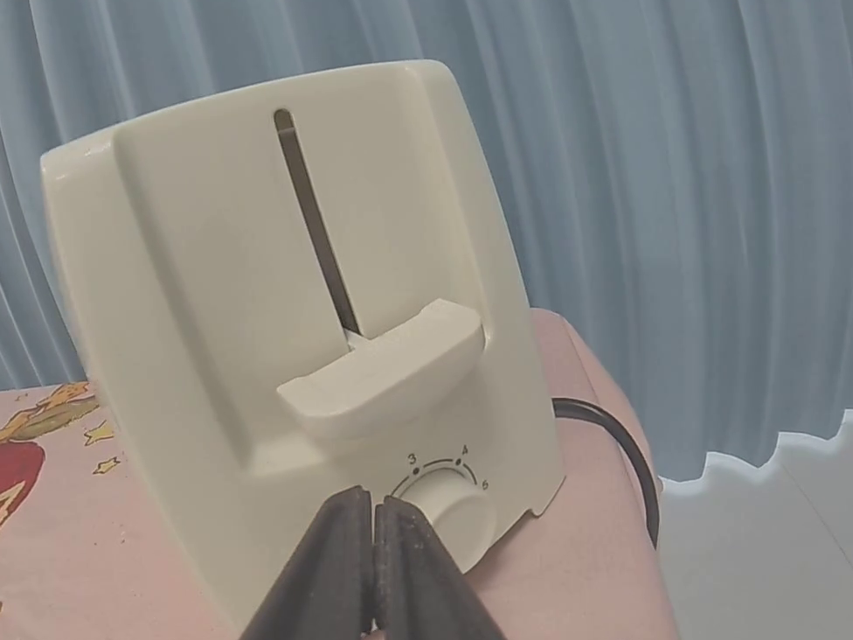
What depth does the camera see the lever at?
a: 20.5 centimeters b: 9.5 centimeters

b

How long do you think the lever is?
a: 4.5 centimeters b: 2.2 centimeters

a

